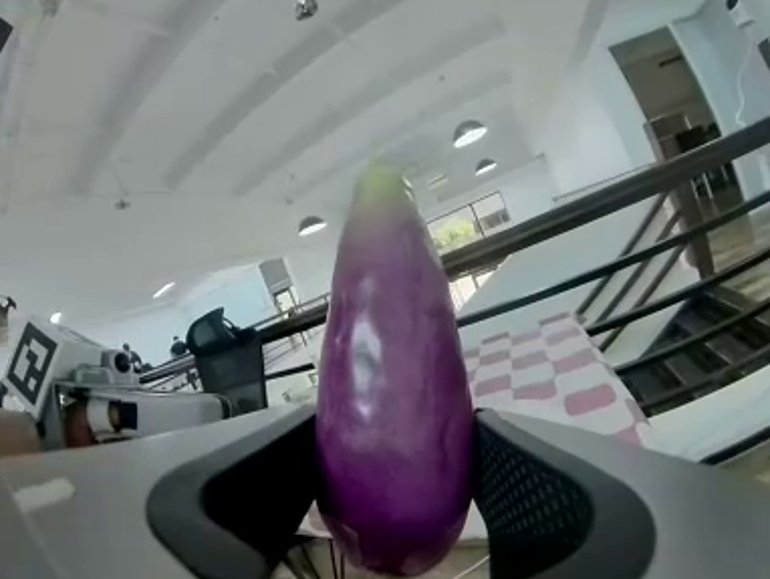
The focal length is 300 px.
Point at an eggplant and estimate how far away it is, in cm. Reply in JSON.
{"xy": [396, 420], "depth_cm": 7.6}
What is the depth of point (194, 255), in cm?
509.5
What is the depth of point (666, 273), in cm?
191.0
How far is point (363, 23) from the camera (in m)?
2.96
